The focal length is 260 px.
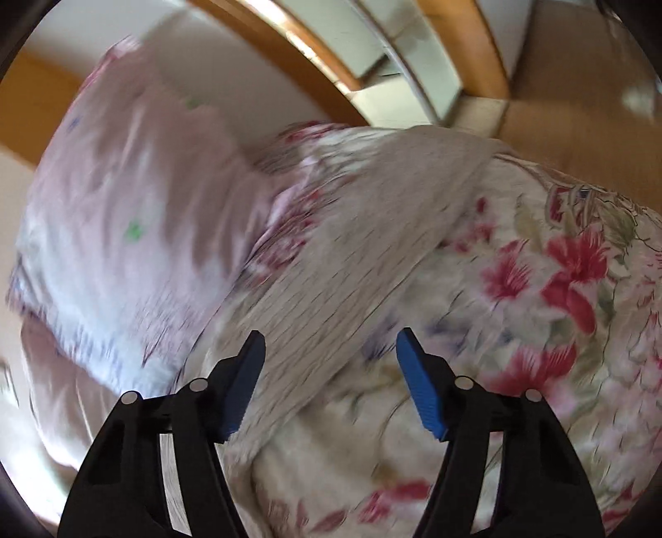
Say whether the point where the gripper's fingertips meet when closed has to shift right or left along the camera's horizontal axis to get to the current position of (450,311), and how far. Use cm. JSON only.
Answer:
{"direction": "right", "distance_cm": 6.2}

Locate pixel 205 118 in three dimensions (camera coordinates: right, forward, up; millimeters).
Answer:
(-159, 255, 192)

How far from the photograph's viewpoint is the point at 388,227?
0.173 metres

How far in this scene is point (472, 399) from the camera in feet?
0.206

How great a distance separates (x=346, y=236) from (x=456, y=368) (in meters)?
0.125

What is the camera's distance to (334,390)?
148 millimetres

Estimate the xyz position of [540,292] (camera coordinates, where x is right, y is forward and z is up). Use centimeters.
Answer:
(10.2, 9.2, -1.2)

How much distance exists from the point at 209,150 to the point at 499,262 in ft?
0.978

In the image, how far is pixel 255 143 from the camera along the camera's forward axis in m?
0.355

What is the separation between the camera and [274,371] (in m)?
0.187

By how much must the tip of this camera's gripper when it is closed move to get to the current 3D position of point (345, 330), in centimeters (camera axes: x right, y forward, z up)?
(0.9, 3.2, -0.3)

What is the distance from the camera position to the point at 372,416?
12.4 cm

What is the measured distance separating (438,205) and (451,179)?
0.024 meters

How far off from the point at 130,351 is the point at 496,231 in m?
0.392

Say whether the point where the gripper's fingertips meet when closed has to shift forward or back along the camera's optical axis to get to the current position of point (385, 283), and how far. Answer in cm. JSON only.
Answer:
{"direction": "forward", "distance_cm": 2.8}

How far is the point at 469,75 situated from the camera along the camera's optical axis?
36.63 inches

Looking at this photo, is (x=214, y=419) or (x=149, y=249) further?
(x=149, y=249)

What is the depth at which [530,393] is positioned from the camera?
0.196 ft

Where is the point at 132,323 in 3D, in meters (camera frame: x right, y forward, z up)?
(-0.234, 0.230, -0.065)

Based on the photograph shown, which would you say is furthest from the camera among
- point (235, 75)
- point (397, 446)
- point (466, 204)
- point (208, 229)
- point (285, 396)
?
point (235, 75)

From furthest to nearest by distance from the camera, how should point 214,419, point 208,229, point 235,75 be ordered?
point 235,75
point 208,229
point 214,419

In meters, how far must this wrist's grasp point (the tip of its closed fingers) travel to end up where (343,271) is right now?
0.065

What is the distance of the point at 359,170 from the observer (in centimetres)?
21.5

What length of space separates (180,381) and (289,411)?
225 mm

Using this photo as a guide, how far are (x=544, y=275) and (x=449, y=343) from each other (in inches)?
2.41

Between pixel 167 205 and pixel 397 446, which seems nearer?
pixel 397 446

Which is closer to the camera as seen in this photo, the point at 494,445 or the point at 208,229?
the point at 494,445
